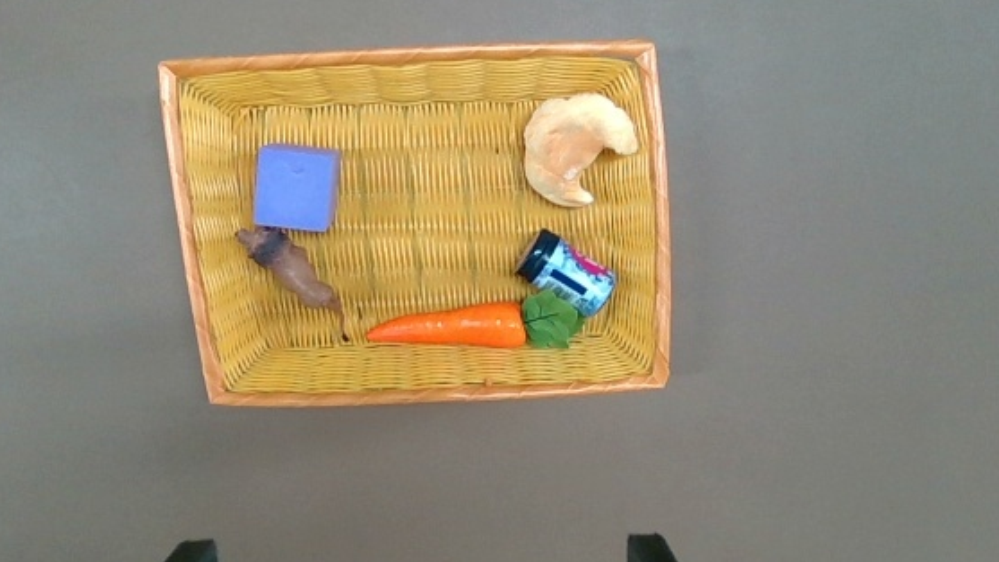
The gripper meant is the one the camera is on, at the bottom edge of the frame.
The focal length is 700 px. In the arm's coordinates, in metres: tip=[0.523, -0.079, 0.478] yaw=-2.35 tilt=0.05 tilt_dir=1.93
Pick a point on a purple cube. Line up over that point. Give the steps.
Purple cube: at (298, 178)
Going straight down, the gripper lands at: (464, 283)
Offset right in the image ≈ -0.128 m
Offset up in the image ≈ 0.090 m
Image right, in the arm's axes = (cos(yaw), sin(yaw)) = (cos(-2.35), sin(-2.35)) = (-0.703, -0.711)
Image up, in the arm's axes = (-sin(yaw), cos(yaw)) = (0.711, -0.703)
Move = offset right · image right + offset up · image up = -0.128 · (-0.703, -0.711) + 0.090 · (0.711, -0.703) = (0.154, 0.028) m
Goal = tip + move = (0.523, -0.079) + (0.154, 0.028) = (0.677, -0.051) m
Length of the move = √(0.154² + 0.028²) = 0.157 m
Lined up before the move (within 0.02 m)? 0.157 ≥ 0.02, so no
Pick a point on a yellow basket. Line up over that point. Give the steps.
Yellow basket: at (438, 209)
Going straight down, the gripper lands at: (464, 283)
Offset right in the image ≈ -0.020 m
Offset up in the image ≈ 0.063 m
Image right, in the arm's axes = (cos(yaw), sin(yaw)) = (cos(-2.35), sin(-2.35)) = (-0.703, -0.711)
Image up, in the arm's axes = (-sin(yaw), cos(yaw)) = (0.711, -0.703)
Move = offset right · image right + offset up · image up = -0.020 · (-0.703, -0.711) + 0.063 · (0.711, -0.703) = (0.059, -0.030) m
Goal = tip + move = (0.523, -0.079) + (0.059, -0.030) = (0.582, -0.109) m
Length of the move = √(0.059² + (-0.030)²) = 0.066 m
Lined up before the move (within 0.02 m)? 0.066 ≥ 0.02, so no
